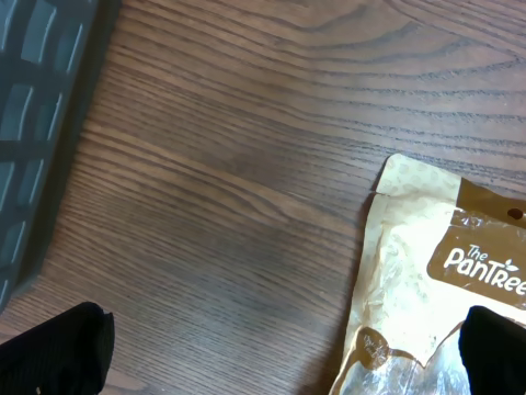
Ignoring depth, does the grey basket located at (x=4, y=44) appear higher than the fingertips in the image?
yes
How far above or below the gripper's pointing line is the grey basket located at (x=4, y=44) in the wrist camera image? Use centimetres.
up by 6.6 centimetres
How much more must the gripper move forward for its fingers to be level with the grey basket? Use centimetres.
8.2 centimetres
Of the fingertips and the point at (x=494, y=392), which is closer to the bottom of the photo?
the point at (x=494, y=392)
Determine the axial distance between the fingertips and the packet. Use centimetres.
10.1 centimetres
